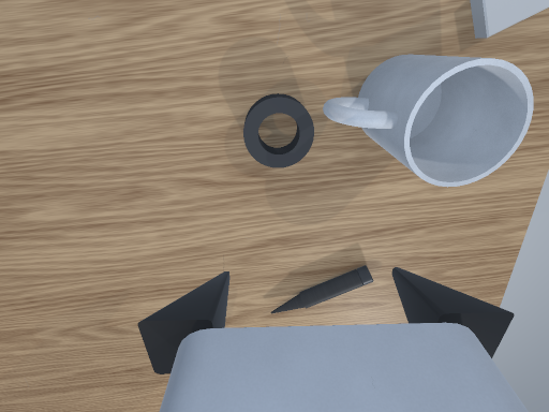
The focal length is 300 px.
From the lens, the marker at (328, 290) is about 0.311 m away.
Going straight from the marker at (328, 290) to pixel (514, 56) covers 0.252 m.
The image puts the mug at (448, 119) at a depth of 0.227 m.
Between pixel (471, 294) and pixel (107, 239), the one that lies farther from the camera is pixel (471, 294).
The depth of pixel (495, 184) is 0.281 m.
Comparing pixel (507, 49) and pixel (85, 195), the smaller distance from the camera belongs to pixel (507, 49).
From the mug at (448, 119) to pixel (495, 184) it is 0.103 m.
